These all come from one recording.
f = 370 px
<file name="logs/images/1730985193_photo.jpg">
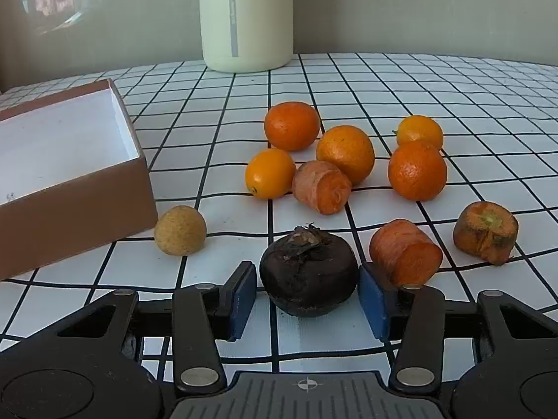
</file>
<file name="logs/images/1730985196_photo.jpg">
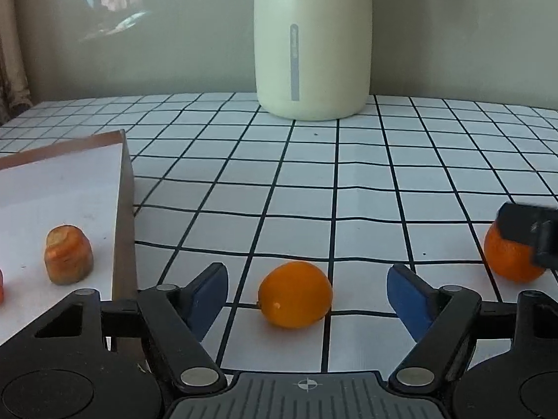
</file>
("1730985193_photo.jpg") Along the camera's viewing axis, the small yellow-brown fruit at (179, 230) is 174 mm out.
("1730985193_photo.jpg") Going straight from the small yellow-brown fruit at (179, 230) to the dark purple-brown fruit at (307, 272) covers 71 mm.
